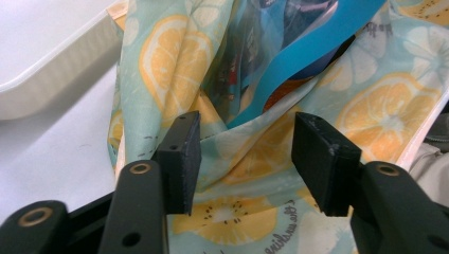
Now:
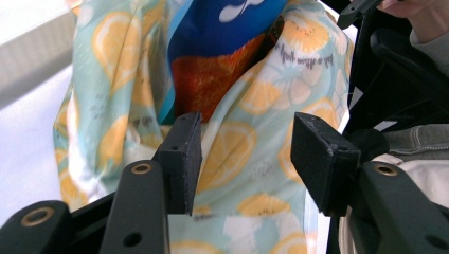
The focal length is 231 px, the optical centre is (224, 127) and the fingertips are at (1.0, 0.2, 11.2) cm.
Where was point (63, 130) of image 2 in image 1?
[117, 145]
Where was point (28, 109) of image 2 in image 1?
[78, 122]
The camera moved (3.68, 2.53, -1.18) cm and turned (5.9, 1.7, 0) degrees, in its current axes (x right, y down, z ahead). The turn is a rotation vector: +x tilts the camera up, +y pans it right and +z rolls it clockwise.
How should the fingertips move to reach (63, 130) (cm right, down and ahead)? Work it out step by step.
Same point in image 1: (117, 145)
Lens distortion: small
Without the rotation = (117, 145) rotated by (-5.9, -1.7, 0) degrees = (107, 170)
Shift in x = 107 − 63 = 44 px
Pixels from centre = 107 − 224 = -117 px
Depth = (focal length × move right − pixels from centre × move ahead) / shift = (231 × 3.68 − (-117) × (-1.18)) / 44 = (850.08 − 138.06) / 44 = 712.02 / 44 = 16.2 cm
Right of the camera ≈ -11.5 cm
Down from the camera ≈ 0.2 cm
From the fingertips = (right, down, depth) − fingertips = (-11.5, 0.2, 16.2) − (1.0, 0.2, 11.2) = (-12.5, 0.0, 5.0) cm
Between the fingers? no
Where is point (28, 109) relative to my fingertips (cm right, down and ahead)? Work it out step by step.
Same point in image 1: (78, 122)
Lens distortion: small
Without the rotation = (78, 122) rotated by (-5.9, -1.7, 0) degrees = (68, 146)
Shift in x = 68 − 28 = 40 px
Pixels from centre = 68 − 224 = -156 px
Depth = (focal length × move right − pixels from centre × move ahead) / shift = (231 × 3.68 − (-156) × (-1.18)) / 40 = (850.08 − 184.08) / 40 = 666 / 40 = 16.6 cm
Right of the camera ≈ -14.3 cm
Down from the camera ≈ -1.3 cm
From the fingertips = (right, down, depth) − fingertips = (-14.3, -1.3, 16.6) − (1.0, 0.2, 11.2) = (-15.3, -1.5, 5.4) cm
Between the fingers? no
